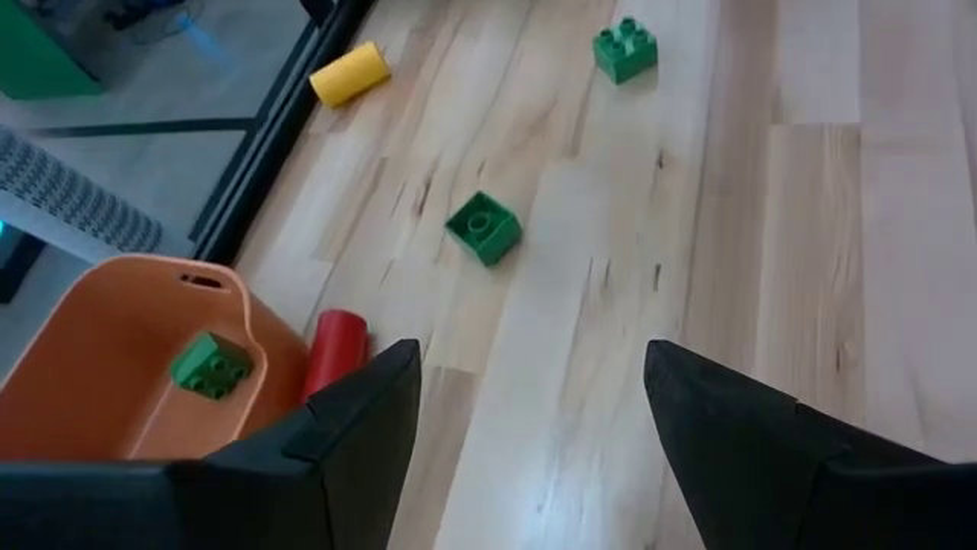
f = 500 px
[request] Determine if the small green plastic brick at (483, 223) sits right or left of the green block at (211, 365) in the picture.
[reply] right
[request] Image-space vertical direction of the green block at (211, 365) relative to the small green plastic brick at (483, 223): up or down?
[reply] down
